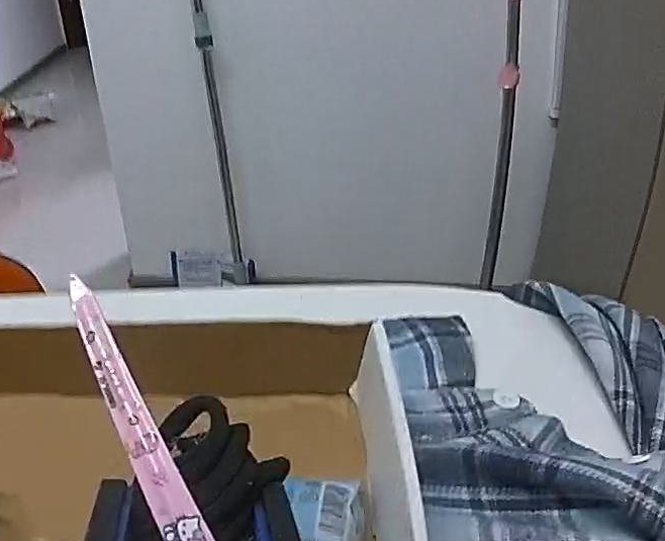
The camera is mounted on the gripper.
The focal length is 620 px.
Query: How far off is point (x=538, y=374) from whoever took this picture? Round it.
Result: Around 11 in
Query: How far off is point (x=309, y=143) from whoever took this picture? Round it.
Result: Around 50 in
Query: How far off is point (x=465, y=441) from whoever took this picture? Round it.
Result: Around 9 in
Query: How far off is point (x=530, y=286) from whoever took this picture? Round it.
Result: Around 13 in
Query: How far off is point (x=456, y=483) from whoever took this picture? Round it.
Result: Around 8 in
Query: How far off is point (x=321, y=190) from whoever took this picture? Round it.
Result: Around 53 in
